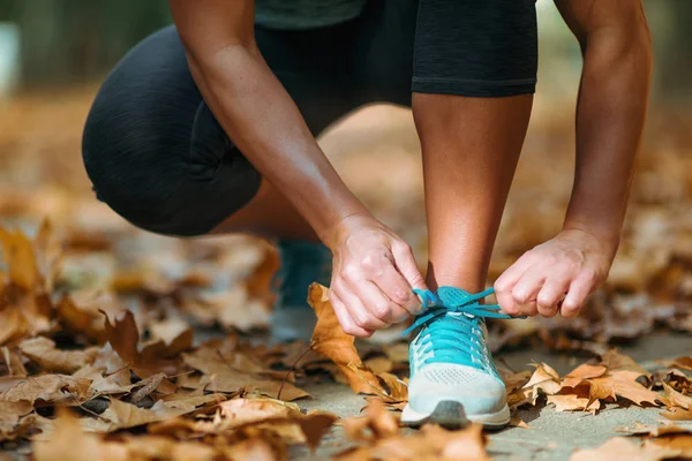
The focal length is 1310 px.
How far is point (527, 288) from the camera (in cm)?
131.5
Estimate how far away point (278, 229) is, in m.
1.78
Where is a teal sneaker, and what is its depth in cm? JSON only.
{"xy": [453, 363], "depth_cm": 131.2}
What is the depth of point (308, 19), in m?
1.68
